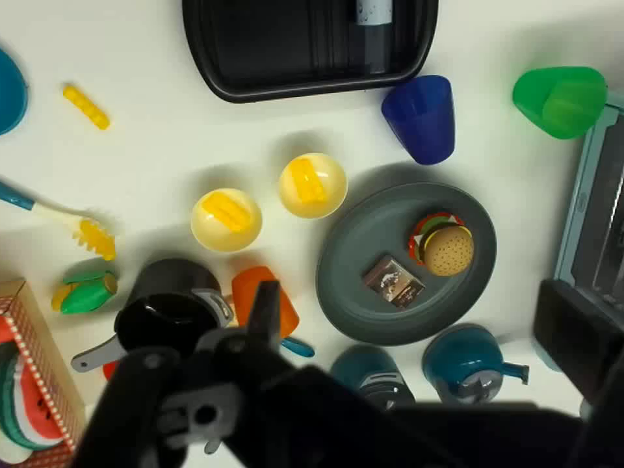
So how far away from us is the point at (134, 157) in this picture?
It's roughly 21.0 in from the lens.

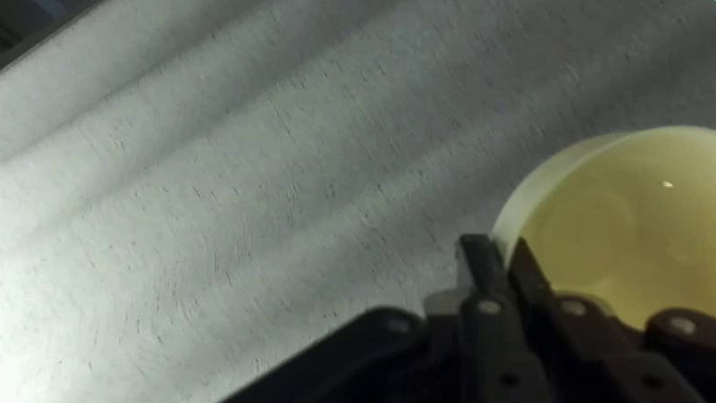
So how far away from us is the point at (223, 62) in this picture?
It's roughly 55.9 in from the lens.

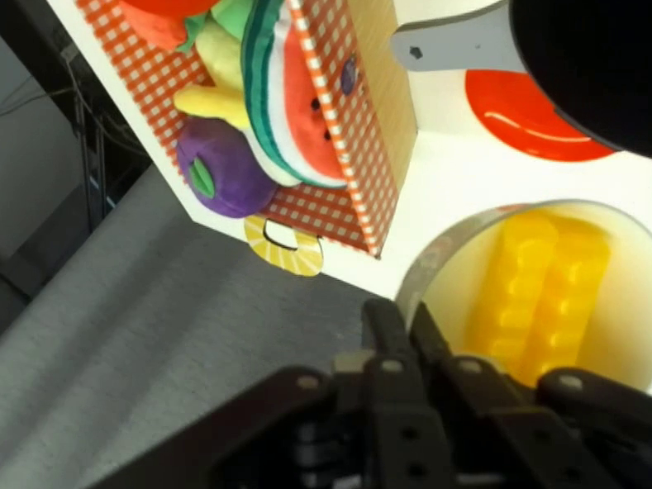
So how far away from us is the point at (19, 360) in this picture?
It's roughly 56.6 in from the lens.

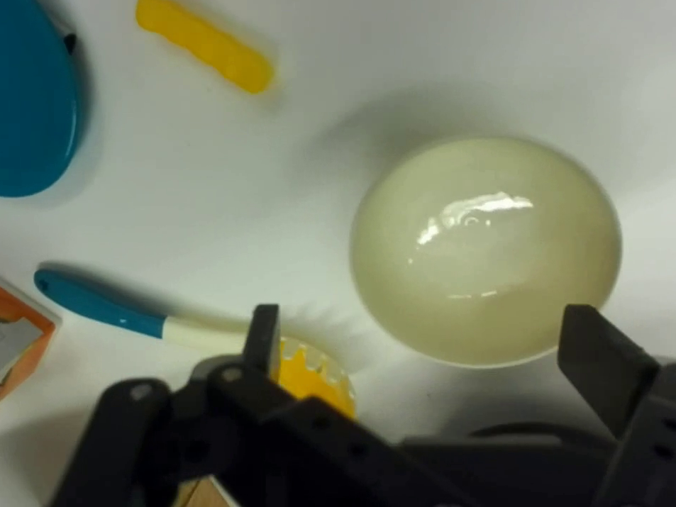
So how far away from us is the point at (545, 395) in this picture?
It's roughly 9.0 in from the lens.

